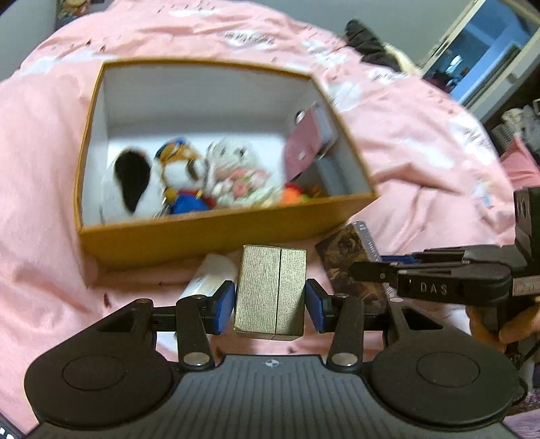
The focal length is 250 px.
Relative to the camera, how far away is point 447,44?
1.244m

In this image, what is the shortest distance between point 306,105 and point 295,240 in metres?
0.206

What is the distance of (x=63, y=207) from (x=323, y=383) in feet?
0.725

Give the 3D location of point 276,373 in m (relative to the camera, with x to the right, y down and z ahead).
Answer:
(0.001, 0.037, 0.056)

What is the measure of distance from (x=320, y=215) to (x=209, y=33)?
2.037 feet

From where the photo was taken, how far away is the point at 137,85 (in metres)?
0.251

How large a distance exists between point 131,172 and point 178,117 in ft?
0.598

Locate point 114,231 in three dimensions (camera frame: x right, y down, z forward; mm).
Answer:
(-111, 4, 153)

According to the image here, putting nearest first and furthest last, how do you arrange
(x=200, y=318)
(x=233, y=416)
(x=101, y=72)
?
1. (x=233, y=416)
2. (x=200, y=318)
3. (x=101, y=72)

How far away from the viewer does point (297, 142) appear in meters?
0.351

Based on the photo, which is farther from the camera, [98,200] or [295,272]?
[98,200]

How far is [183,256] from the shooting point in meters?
0.253

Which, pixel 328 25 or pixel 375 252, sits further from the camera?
pixel 328 25

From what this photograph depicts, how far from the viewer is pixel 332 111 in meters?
0.311

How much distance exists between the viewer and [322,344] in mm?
256

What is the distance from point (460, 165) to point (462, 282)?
50.4cm

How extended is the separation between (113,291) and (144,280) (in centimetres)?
3.8

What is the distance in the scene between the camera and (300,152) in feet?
1.118

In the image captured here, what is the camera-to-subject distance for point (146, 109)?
0.965ft

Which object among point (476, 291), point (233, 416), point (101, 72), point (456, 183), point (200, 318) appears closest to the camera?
point (233, 416)

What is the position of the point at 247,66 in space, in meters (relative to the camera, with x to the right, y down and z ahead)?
(-0.032, -0.210, 0.283)

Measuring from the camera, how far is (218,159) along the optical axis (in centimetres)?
27.4

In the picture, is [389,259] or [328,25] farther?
[328,25]
